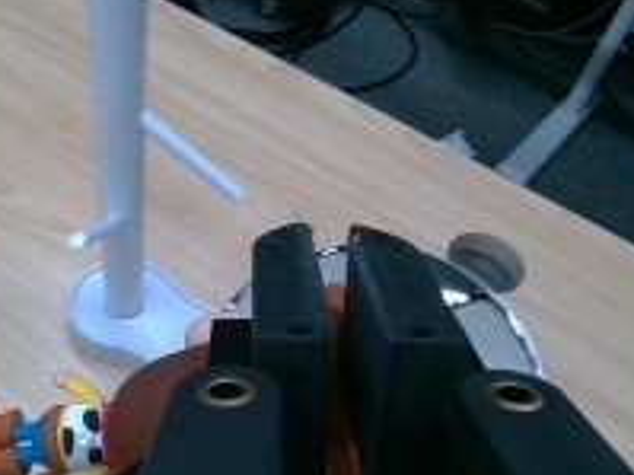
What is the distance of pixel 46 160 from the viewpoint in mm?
434

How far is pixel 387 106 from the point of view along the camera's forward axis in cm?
161.2

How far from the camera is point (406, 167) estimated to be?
49.2cm

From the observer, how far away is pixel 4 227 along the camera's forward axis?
392mm

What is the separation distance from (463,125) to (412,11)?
479 mm

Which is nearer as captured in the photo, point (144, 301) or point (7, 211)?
point (144, 301)

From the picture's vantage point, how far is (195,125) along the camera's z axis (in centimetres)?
48.2

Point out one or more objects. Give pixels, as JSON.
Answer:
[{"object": "bowl", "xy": [489, 342]}]

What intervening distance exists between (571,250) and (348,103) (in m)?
0.191

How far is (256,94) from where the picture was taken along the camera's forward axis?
51.8cm

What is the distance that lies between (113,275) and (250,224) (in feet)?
0.383

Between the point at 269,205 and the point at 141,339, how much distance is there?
13.5 cm

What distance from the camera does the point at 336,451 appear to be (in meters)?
0.094

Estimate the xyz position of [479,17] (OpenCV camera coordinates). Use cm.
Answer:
(37.8, -51.4, 166.7)

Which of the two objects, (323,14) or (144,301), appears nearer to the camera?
(144,301)

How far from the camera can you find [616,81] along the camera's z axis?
73.67 inches

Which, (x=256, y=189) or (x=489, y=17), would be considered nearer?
(x=256, y=189)

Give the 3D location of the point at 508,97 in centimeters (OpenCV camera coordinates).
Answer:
(45.9, -33.8, 172.0)
